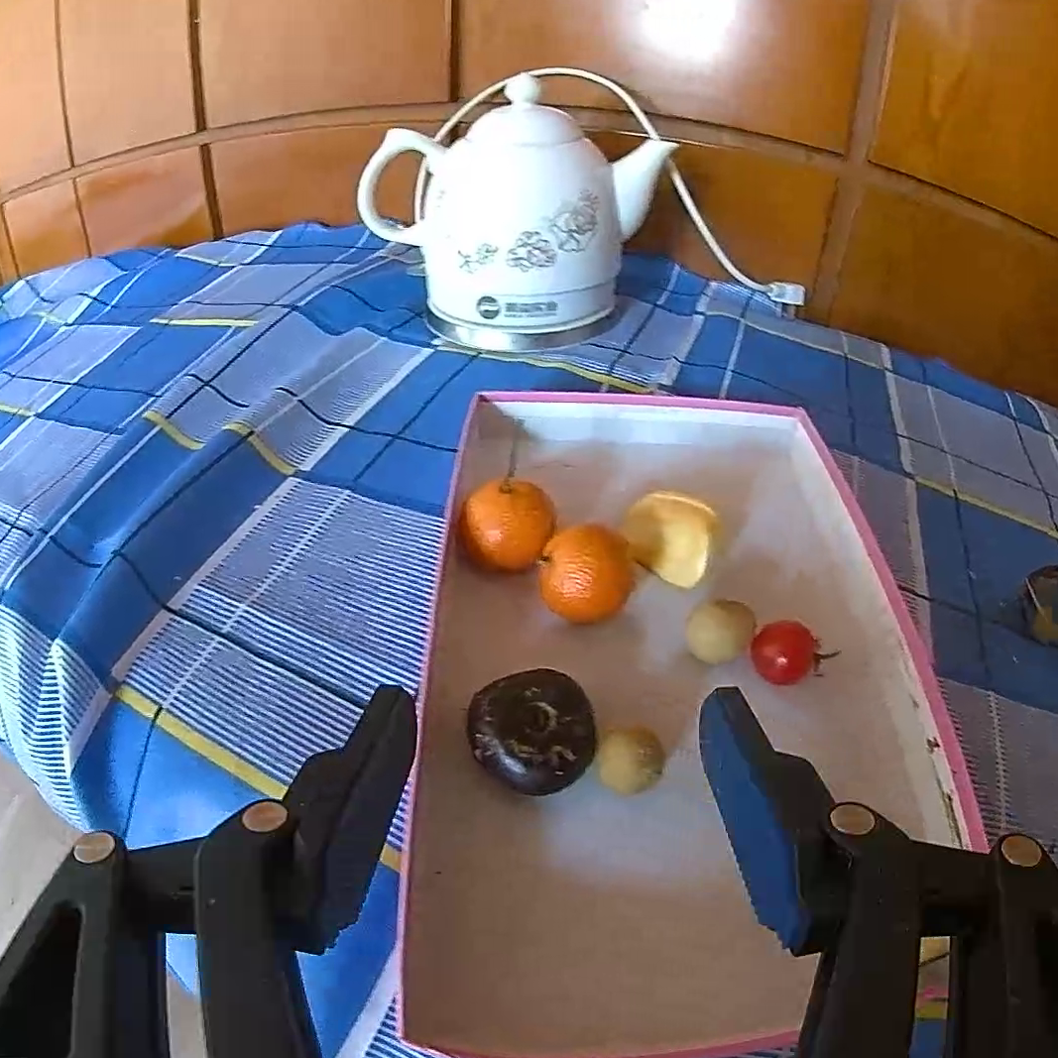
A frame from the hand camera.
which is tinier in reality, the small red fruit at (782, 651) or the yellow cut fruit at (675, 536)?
The small red fruit
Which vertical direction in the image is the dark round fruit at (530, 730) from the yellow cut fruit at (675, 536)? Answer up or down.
Down
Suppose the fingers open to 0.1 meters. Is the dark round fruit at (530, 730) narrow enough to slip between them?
Yes
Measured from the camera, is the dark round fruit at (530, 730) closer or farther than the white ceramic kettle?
Closer
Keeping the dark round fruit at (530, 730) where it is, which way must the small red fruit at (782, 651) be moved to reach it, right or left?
Left
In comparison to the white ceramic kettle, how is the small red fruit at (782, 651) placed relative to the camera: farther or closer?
Closer
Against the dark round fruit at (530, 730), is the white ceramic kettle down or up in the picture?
Up
